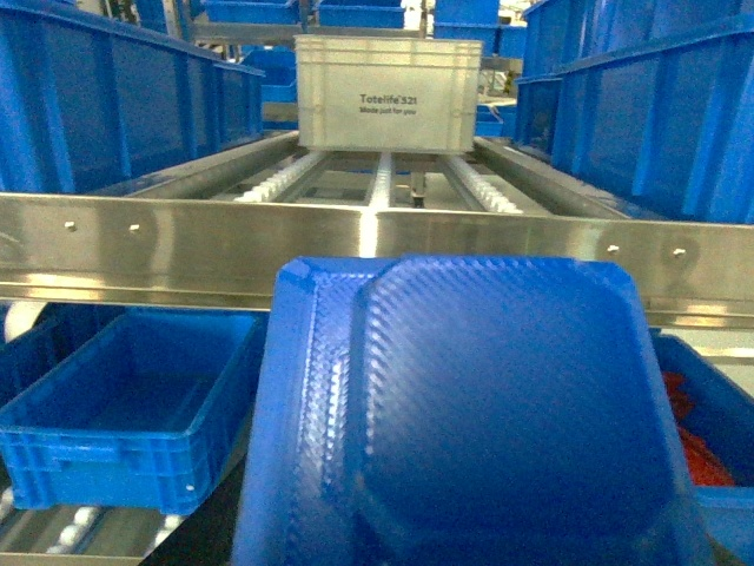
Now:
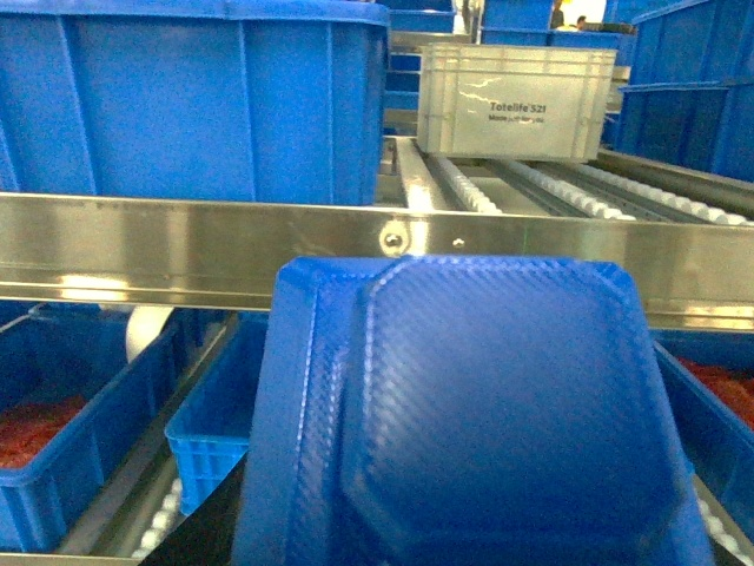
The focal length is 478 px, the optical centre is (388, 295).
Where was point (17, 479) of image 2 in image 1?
out of view
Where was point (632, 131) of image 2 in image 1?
[524, 123]
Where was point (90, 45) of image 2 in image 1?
out of view
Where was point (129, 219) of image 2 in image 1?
out of view
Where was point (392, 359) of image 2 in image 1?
moved
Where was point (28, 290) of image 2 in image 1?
out of view
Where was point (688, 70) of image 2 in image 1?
[556, 60]
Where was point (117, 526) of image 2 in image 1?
out of view
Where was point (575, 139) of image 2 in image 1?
[449, 131]
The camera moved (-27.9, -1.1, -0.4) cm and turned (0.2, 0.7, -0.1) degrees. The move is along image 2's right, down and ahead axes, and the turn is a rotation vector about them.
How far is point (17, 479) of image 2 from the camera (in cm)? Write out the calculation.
Match in image 1: out of view, so can't triangulate
Depth by eye ≈ 61.6 cm
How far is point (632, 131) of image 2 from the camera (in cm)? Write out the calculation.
Match in image 1: (524, 123)
Lens distortion: small
Without the rotation = (524, 123) rotated by (-0.2, -0.7, 0.1) degrees = (518, 126)
Parallax in x = 518 − 632 = -114 px
Pixels from centre = 518 − 388 = 130 px
Depth = (focal length × move right − pixels from centre × move ahead) ÷ parallax = (478 × (-27.9) − 130 × (-0.4)) ÷ (-114) = (-13336.2 − (-52)) ÷ (-114) = -13284.2 ÷ (-114) = 116.5 cm
